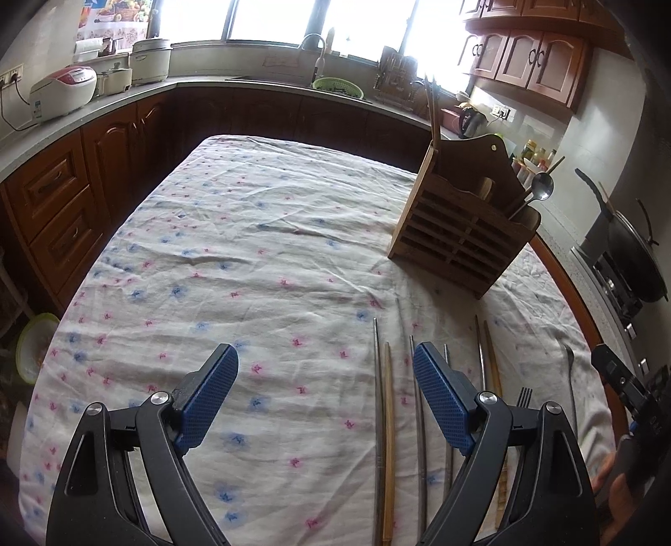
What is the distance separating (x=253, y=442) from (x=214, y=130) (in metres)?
1.47

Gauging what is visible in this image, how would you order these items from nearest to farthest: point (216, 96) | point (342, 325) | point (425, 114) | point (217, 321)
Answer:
point (217, 321) < point (342, 325) < point (216, 96) < point (425, 114)

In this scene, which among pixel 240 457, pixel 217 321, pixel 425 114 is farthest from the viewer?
pixel 425 114

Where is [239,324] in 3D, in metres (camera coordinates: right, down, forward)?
(-0.066, 0.039, 0.196)

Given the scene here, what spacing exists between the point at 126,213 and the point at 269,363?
119.8 cm

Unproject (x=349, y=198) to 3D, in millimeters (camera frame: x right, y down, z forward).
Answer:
(41, -115, 376)

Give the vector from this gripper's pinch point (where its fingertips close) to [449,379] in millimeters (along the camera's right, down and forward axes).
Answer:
(48, 4, -47)

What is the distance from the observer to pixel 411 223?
268 millimetres

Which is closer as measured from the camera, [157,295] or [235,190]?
[157,295]

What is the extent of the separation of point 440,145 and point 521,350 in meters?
0.27

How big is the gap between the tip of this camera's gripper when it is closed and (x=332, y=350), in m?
0.07

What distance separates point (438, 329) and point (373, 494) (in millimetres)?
171

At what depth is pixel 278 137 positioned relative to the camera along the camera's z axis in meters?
1.22

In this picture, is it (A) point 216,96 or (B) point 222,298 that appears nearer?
(B) point 222,298

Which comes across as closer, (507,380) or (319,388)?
(319,388)

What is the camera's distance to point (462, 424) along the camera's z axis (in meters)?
0.06

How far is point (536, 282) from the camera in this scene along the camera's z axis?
0.37 meters

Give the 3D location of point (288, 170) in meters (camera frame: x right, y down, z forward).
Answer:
(-0.058, -0.176, 0.406)

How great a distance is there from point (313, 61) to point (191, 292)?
1794 mm

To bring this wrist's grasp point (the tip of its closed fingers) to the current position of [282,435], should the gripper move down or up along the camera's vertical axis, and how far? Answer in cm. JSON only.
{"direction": "down", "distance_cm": 7.0}

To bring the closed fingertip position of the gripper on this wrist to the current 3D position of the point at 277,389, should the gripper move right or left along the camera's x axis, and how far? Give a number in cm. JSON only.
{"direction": "left", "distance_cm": 3.2}

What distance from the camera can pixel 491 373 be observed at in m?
0.21

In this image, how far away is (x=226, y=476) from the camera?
0.381ft

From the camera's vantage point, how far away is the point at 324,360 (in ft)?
0.63

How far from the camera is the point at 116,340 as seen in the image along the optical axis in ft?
0.50

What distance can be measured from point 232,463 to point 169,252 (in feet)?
0.65

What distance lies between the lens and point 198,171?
1.155 feet
